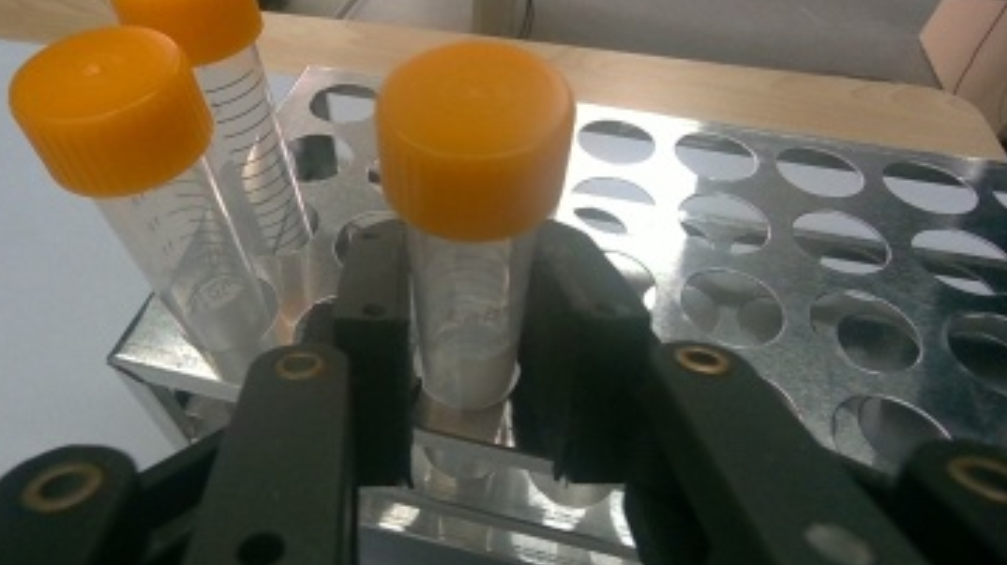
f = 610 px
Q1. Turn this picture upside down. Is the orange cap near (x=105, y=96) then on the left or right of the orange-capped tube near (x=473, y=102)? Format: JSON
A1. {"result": "right"}

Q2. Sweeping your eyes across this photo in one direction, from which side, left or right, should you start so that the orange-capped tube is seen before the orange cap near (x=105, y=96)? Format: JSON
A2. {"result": "right"}

